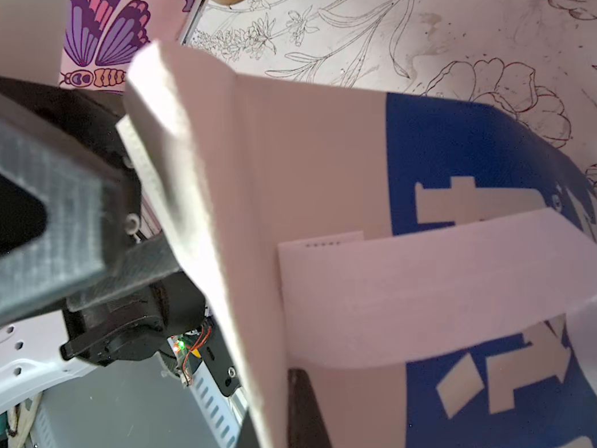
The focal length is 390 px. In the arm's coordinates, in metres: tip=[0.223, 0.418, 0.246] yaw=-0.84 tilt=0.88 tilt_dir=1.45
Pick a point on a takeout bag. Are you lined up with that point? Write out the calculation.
Takeout bag: at (383, 230)
Where the gripper would land if lowered vertically: (484, 296)
Error right in the picture ≈ 0.018 m (measured parallel to the ground, though from here the point appears left of the landing spot)
Error up in the picture ≈ 0.038 m
Picture right, in the arm's axes = (cos(yaw), sin(yaw)) = (cos(-0.84), sin(-0.84)) = (0.667, -0.745)
Picture up, in the arm's axes = (-sin(yaw), cos(yaw)) = (0.745, 0.667)
Move = error right × picture right + error up × picture up = 0.018 × (0.667, -0.745) + 0.038 × (0.745, 0.667) = (0.040, 0.012) m
Target = tip + move = (0.223, 0.418) + (0.040, 0.012) = (0.263, 0.430) m
Length of the move = √(0.040² + 0.012²) = 0.042 m
Lined up (within 0.02 m)? 0.042 ≥ 0.02, so no
